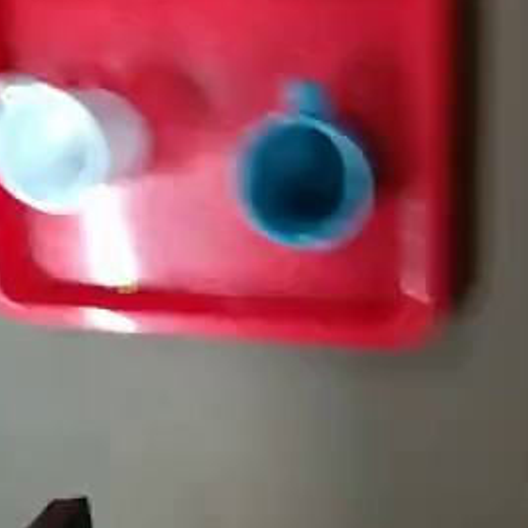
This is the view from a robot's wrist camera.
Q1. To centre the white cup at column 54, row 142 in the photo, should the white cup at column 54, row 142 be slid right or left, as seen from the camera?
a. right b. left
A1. a

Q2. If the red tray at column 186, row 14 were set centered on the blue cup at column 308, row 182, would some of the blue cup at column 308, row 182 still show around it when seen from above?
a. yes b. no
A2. b

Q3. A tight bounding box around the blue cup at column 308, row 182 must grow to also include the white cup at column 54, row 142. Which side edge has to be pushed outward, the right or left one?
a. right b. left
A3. b

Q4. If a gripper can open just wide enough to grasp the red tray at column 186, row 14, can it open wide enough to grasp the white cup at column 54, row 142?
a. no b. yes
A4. b

